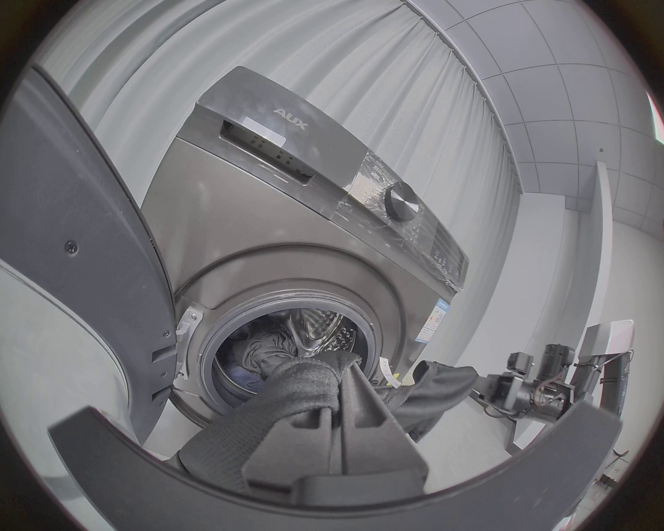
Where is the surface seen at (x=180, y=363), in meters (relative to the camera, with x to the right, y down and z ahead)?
(-0.219, 0.144, 0.192)

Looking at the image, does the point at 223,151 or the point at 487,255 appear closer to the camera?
the point at 223,151

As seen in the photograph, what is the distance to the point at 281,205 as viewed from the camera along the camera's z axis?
0.645 ft

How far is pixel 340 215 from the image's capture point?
22.3 cm

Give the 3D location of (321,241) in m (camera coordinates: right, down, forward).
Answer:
(-0.012, -0.030, 0.225)

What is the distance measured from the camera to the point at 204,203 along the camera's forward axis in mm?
167

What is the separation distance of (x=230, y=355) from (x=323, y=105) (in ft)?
3.185

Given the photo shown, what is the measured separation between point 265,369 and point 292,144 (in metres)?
0.465

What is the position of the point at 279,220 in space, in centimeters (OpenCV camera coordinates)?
(-6.0, -5.1, 20.0)

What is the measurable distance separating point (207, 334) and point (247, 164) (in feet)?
0.727

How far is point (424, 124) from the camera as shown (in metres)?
0.821

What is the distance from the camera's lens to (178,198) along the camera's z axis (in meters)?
0.154

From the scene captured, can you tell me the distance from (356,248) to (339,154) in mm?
124

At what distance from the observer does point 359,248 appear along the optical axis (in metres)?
0.246

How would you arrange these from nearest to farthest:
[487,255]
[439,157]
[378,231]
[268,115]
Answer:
[268,115]
[378,231]
[439,157]
[487,255]

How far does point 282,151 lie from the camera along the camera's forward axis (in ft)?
0.566

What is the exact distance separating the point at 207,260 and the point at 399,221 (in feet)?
0.845

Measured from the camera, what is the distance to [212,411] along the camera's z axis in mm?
234

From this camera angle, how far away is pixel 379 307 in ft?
0.997

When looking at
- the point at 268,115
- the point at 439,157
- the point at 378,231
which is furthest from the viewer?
the point at 439,157

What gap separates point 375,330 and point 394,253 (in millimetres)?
142

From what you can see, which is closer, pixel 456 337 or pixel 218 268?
pixel 218 268

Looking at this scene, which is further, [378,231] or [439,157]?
[439,157]
